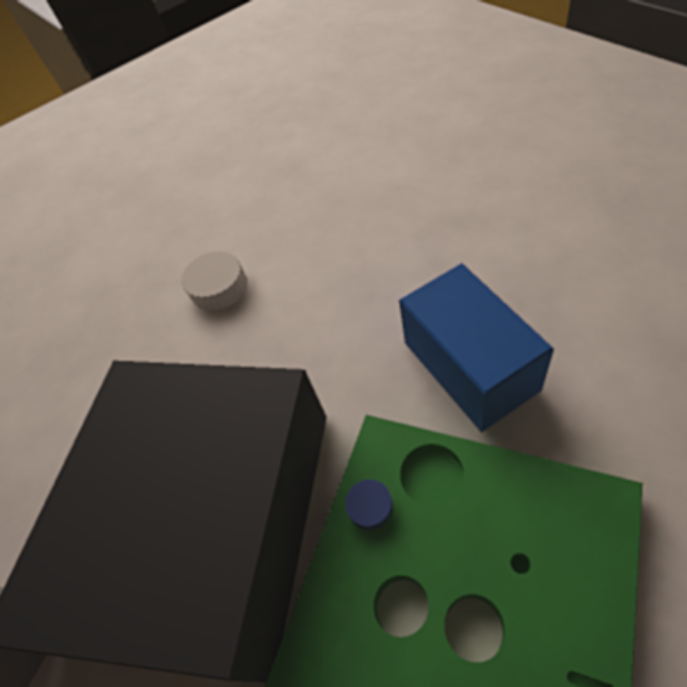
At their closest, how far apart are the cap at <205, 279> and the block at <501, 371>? 14.3cm.
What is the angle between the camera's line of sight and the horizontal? 54 deg.
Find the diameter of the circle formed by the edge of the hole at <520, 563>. 1.1cm.
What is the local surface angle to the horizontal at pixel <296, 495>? 90 deg.
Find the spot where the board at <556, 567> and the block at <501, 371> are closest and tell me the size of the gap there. 1.2cm.
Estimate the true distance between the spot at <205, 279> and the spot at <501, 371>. 24.8cm.
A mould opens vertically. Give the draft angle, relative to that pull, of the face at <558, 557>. 90 deg.
